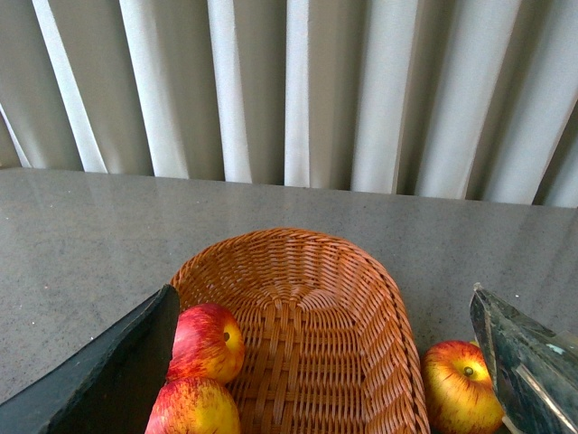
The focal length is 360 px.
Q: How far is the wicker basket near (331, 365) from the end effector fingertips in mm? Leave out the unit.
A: 263
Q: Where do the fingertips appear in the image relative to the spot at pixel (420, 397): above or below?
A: above
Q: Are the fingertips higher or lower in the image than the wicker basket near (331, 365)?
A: higher
